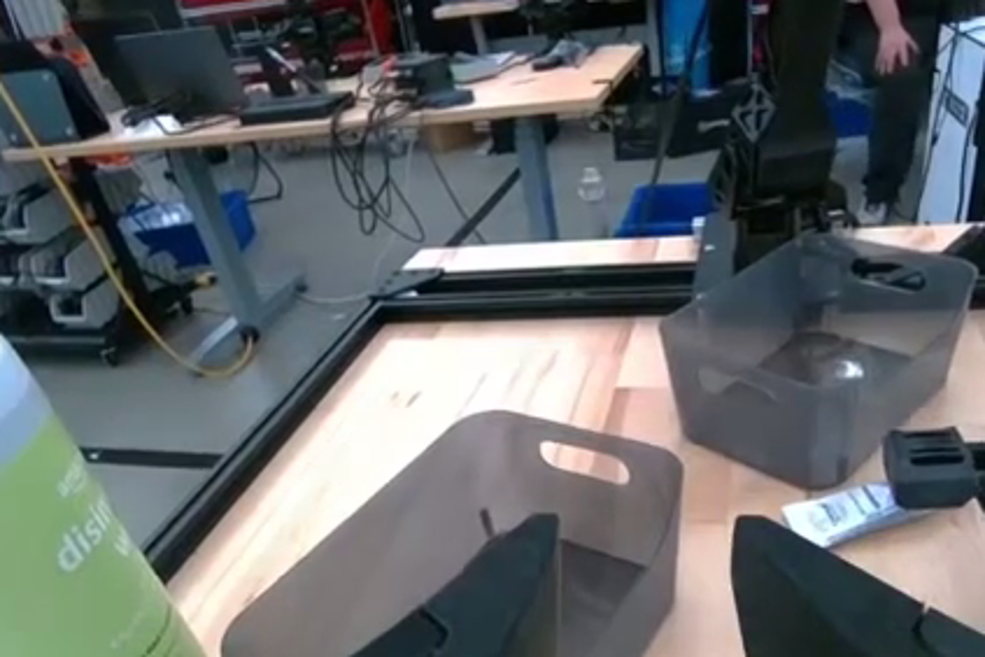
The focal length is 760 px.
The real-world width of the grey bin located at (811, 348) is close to 7.2 inches.
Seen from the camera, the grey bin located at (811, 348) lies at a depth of 23.3 inches.
